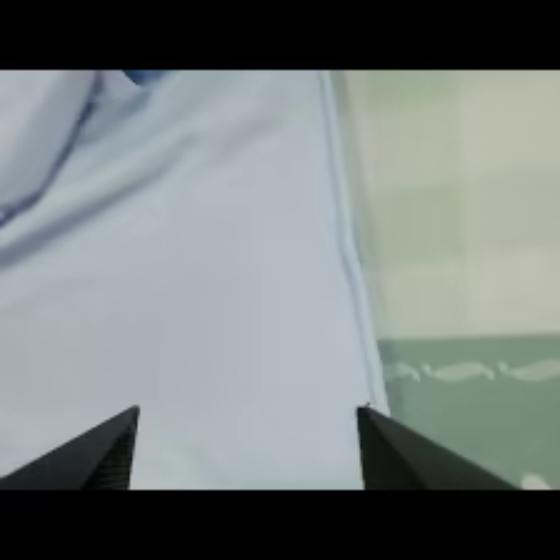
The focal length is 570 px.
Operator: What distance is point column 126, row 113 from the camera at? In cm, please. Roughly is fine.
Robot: 36
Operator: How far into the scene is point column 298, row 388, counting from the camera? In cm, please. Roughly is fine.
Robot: 35
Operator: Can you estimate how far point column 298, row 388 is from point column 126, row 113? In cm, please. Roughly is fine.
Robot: 20
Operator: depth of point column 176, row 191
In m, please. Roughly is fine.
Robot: 0.36
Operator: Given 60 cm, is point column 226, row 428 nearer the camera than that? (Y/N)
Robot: Y
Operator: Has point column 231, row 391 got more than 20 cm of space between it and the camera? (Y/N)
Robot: Y
